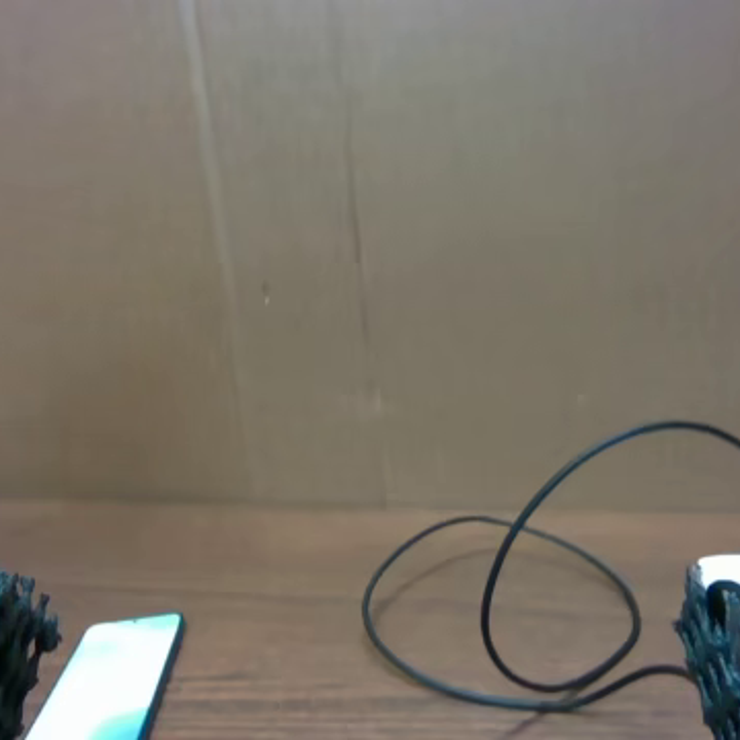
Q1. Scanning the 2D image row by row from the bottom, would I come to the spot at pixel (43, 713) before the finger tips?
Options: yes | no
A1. yes

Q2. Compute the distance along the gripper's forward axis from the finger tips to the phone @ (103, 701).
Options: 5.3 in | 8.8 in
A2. 8.8 in

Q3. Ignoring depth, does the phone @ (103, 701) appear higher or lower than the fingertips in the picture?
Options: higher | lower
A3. lower

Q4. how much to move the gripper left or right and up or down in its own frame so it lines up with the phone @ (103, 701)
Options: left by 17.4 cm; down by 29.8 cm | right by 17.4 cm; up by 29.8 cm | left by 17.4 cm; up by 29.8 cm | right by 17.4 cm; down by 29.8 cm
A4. left by 17.4 cm; down by 29.8 cm

